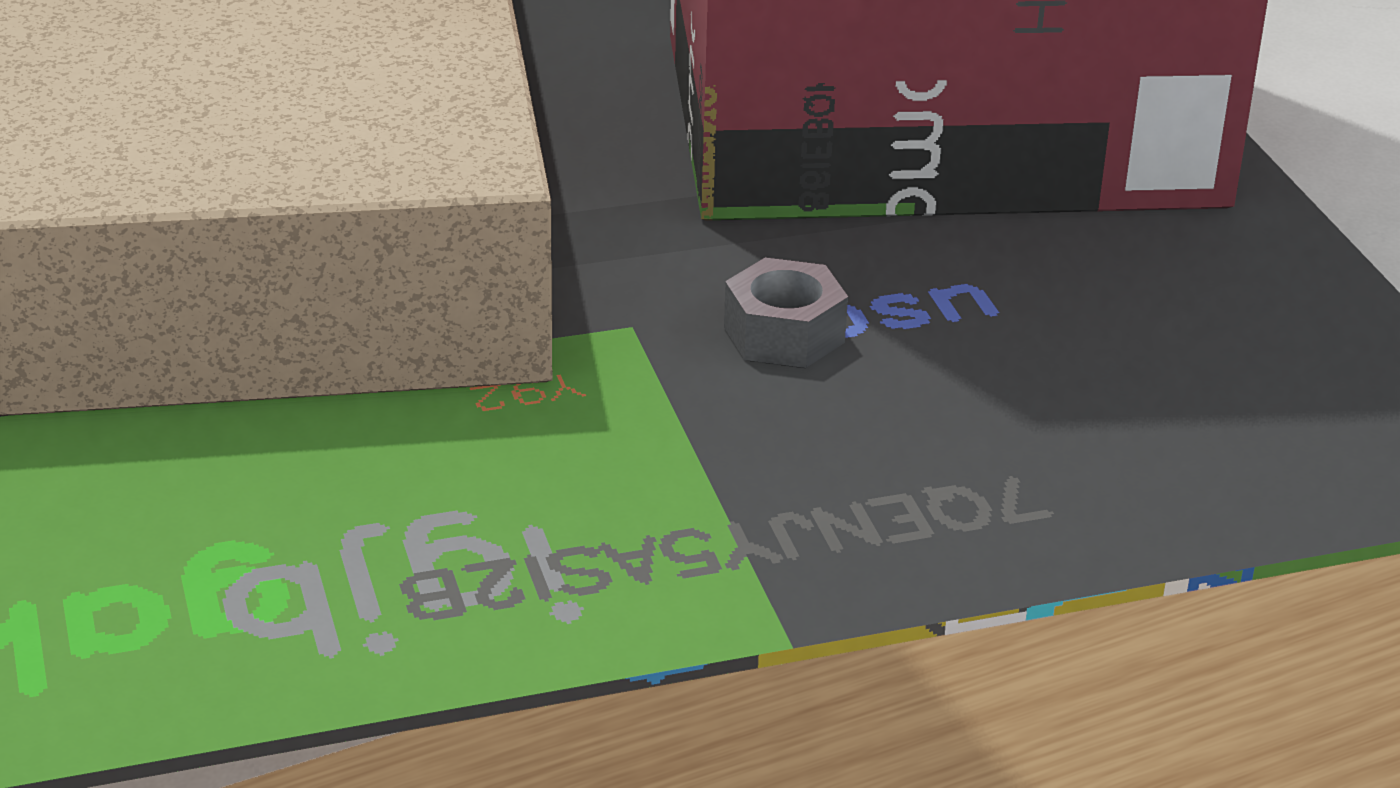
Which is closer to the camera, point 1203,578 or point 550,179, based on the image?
point 1203,578

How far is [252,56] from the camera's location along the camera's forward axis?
15.43 inches

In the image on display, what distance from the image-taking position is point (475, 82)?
1.269 ft

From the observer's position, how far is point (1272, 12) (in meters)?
0.490

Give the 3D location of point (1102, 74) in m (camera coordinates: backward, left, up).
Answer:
(-0.408, -0.063, 0.050)

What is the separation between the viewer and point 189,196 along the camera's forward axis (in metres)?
0.357

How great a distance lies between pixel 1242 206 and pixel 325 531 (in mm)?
167

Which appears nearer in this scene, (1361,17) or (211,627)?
(211,627)

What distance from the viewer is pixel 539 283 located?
0.368m

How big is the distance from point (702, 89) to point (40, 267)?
10.9 cm

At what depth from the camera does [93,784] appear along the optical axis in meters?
0.310

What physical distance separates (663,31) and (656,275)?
0.084 meters

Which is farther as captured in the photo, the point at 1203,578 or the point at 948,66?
the point at 948,66

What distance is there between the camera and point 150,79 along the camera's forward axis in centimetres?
38.5

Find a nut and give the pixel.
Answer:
[785, 312]

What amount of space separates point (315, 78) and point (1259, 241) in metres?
0.152

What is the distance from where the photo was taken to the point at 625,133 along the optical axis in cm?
44.1

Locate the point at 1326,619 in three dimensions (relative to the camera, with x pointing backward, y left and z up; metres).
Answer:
(-1.835, -0.444, -0.160)
